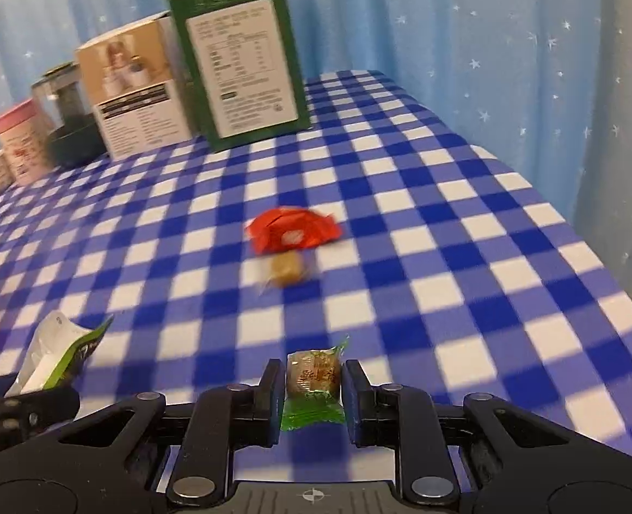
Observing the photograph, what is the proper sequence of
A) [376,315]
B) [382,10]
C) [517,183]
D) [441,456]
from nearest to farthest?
1. [441,456]
2. [376,315]
3. [517,183]
4. [382,10]

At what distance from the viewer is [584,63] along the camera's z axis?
624mm

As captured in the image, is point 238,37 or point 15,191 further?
point 15,191

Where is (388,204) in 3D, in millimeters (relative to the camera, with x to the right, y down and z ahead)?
(59, -42, 324)

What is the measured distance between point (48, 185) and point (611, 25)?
105.0cm

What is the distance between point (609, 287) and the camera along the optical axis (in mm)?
215

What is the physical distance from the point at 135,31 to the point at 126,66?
51 millimetres

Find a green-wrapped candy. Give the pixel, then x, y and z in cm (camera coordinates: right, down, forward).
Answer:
[314, 375], at (-0.1, 3.9, 13.2)

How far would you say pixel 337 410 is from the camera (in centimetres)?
12.6

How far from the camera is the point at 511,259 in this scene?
9.94 inches

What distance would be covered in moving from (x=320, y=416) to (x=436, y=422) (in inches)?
2.35

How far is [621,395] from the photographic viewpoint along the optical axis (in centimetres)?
16.0

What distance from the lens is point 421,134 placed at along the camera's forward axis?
403 millimetres

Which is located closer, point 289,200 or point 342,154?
point 289,200

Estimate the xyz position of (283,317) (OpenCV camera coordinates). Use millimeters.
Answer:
(-20, 37, 250)

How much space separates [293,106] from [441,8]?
40.5 cm

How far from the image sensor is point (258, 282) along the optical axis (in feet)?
0.916

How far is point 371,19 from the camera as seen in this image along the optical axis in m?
0.658
